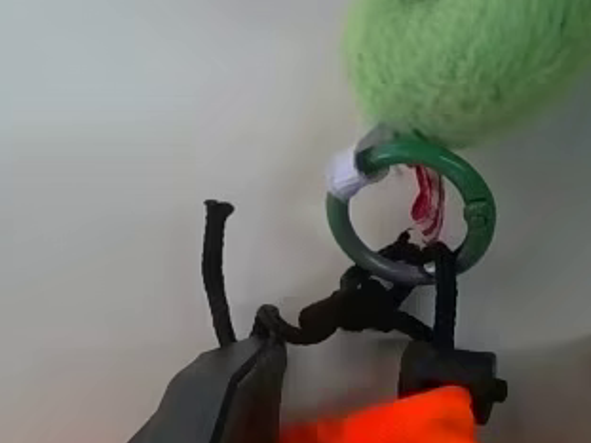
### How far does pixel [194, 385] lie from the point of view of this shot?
It's 8.4 centimetres away.

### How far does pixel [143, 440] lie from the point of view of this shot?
It's 7.3 centimetres away.

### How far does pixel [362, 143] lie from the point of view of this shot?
It's 9.0 centimetres away.

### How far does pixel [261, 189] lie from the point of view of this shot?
It's 11.1 centimetres away.

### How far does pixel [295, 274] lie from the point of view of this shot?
It's 10.7 centimetres away.

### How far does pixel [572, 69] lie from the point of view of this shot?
It's 7.8 centimetres away.

